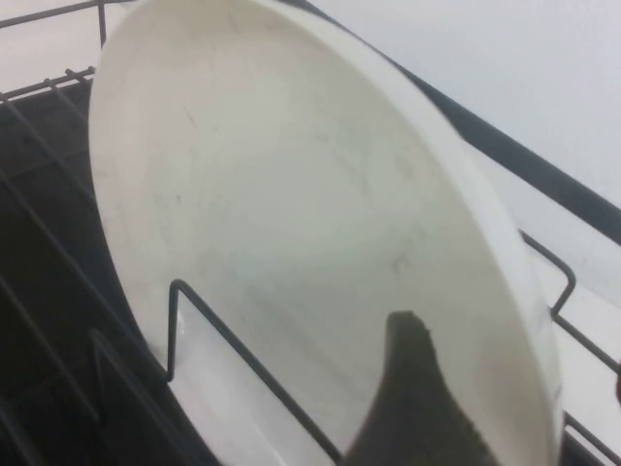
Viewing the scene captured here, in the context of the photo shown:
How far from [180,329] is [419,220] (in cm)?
13.9

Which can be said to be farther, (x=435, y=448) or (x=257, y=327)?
(x=257, y=327)

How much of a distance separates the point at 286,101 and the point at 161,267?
0.109 meters

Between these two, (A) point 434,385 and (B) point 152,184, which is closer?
(A) point 434,385

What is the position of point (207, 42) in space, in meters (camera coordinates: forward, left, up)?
(0.153, 0.025, 0.051)

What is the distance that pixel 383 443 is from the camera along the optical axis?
71mm

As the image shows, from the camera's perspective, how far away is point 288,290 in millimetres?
183

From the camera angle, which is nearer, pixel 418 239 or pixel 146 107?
pixel 418 239

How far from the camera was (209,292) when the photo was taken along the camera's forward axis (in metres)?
0.218

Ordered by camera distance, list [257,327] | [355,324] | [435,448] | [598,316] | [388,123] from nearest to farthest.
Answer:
1. [435,448]
2. [388,123]
3. [355,324]
4. [257,327]
5. [598,316]

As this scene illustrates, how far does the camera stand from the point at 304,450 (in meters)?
0.215

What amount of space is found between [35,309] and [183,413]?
0.089m

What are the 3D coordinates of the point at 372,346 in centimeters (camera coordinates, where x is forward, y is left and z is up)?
(16.1, -1.9, -2.9)

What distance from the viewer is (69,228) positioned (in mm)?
299

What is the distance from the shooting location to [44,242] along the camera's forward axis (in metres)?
0.294

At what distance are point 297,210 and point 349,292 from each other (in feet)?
0.089

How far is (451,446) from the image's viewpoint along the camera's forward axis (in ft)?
0.231

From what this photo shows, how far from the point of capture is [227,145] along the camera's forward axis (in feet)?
0.580

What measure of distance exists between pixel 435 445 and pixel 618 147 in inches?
10.20

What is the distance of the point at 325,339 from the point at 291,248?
30 millimetres

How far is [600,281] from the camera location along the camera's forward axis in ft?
1.100

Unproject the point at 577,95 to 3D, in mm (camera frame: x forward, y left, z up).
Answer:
(285, -132, 70)

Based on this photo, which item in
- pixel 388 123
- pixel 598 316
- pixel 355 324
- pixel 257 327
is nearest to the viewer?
pixel 388 123
